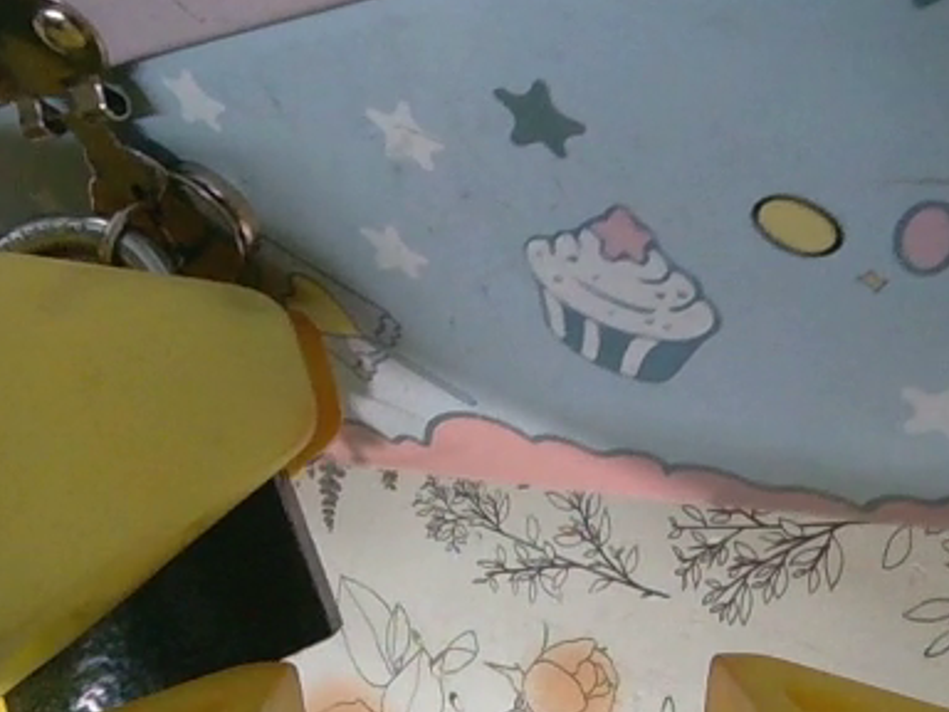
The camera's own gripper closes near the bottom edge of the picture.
end effector approach offset of the hasp at (28, 43) ... 2.1 cm
fingertip-to-hasp at (28, 43) lateral offset ... Left: 4.3 cm
